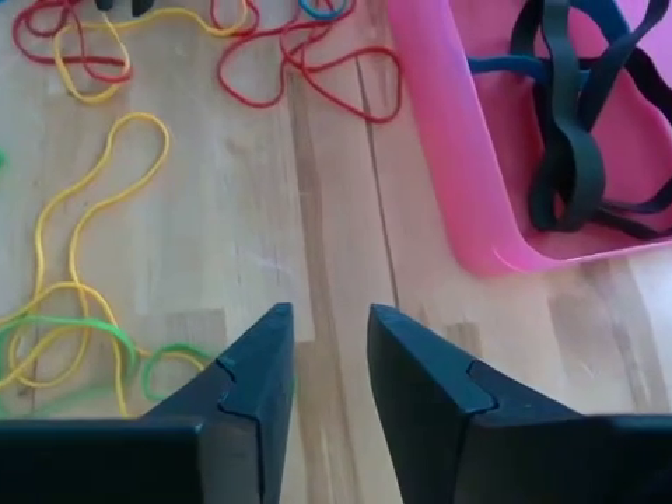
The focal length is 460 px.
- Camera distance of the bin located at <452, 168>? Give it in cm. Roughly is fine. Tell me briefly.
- 24 cm, roughly.
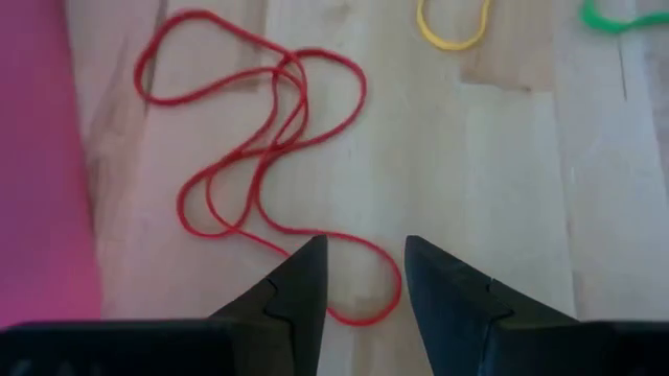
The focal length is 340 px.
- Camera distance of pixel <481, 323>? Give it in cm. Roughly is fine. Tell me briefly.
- 6 cm, roughly.
